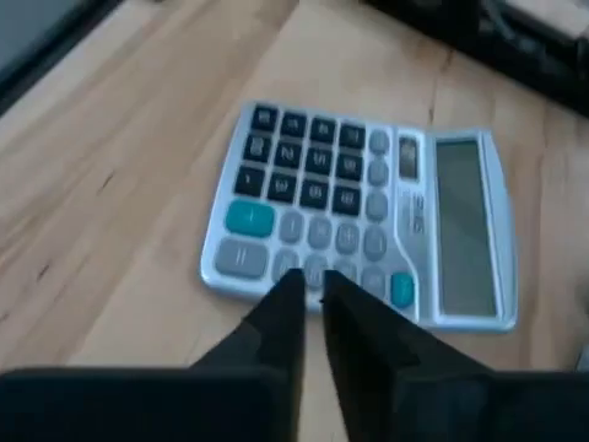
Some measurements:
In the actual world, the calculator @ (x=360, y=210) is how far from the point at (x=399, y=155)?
Roughly 2.0 inches
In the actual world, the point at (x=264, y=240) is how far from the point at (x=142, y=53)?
Roughly 5.8 inches
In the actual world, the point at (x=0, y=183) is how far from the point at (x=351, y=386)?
Roughly 7.4 inches
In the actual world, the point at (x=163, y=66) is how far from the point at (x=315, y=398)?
Roughly 8.1 inches
